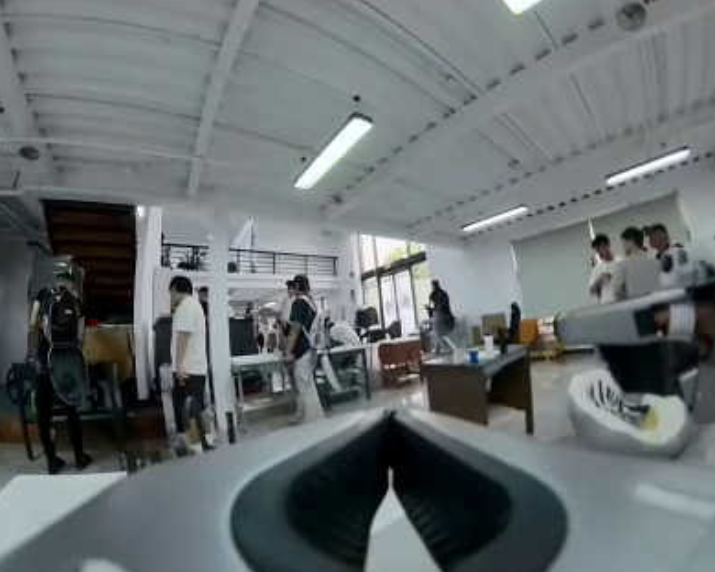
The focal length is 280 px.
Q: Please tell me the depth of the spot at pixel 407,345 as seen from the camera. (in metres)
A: ~4.23 m
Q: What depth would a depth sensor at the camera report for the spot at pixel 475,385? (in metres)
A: ~1.54 m
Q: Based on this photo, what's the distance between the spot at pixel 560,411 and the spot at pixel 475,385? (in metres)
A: ~1.43 m
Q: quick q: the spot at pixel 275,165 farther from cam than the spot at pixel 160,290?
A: no
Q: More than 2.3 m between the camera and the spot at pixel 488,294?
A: yes
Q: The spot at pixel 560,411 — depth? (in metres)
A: ~2.10 m
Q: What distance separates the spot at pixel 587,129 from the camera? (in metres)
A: ~2.23 m
